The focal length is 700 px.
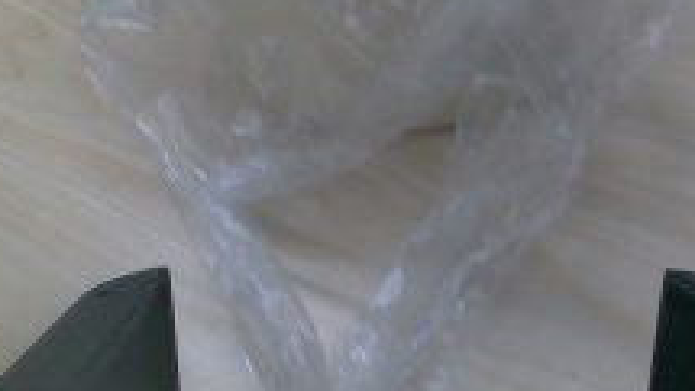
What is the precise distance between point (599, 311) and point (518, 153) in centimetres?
5.0

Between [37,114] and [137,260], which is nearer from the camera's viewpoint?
[137,260]

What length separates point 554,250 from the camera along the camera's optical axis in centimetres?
18.3

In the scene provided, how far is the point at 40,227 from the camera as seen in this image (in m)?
0.208

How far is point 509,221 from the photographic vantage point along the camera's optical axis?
190 mm

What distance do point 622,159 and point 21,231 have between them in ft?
0.576

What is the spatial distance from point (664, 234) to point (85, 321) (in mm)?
151

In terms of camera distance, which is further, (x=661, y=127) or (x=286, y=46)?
(x=661, y=127)

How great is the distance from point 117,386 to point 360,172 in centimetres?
13.4

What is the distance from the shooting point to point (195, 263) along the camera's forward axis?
0.633 ft

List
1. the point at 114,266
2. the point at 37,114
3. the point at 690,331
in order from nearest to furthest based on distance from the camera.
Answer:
1. the point at 690,331
2. the point at 114,266
3. the point at 37,114

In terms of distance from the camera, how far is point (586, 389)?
15.8 cm

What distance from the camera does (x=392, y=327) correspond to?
0.173 m

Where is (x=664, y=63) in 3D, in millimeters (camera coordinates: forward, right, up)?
(221, 98, 41)

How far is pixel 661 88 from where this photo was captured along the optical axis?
0.706 feet

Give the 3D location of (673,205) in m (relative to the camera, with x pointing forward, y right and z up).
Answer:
(0.188, 0.087, -0.003)

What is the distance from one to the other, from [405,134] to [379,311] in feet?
0.193

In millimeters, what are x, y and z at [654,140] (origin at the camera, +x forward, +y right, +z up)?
(203, 88, 15)

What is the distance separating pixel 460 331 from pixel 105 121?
0.452ft

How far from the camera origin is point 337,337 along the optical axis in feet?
0.568

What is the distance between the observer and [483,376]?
0.162 metres

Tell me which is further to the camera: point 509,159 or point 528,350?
point 509,159

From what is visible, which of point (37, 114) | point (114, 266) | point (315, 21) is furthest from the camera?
point (37, 114)
